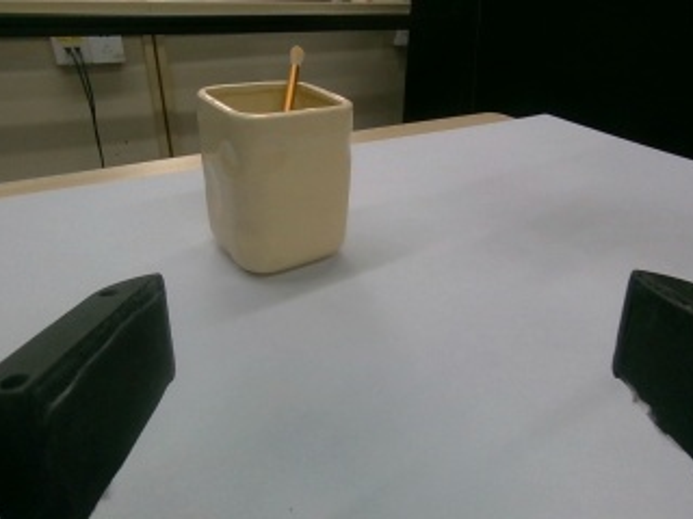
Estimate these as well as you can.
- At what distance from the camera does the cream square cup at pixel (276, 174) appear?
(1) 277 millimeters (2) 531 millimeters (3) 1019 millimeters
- 1
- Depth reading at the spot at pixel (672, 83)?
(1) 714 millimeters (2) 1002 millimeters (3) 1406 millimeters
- 2
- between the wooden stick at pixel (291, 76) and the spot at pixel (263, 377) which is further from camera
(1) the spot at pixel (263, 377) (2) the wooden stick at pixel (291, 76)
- 2
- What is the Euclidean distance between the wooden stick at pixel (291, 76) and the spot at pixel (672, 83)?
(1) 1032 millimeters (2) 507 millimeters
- 1
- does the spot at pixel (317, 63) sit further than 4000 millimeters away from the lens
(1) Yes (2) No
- 2
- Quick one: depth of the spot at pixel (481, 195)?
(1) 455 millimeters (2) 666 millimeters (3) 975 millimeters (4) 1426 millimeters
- 1
